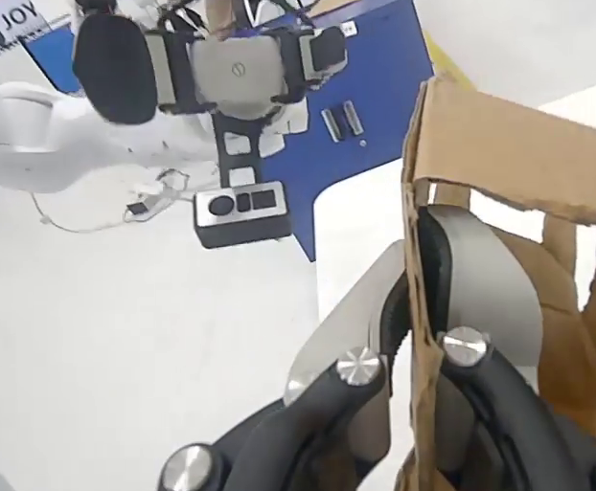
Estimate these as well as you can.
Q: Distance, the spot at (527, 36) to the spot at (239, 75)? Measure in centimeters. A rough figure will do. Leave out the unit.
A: 329
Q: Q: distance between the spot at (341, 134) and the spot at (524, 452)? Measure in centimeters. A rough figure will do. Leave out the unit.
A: 139
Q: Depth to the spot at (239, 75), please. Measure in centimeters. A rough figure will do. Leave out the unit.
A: 31
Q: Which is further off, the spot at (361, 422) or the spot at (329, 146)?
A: spot at (329, 146)
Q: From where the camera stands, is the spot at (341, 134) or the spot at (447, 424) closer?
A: spot at (447, 424)
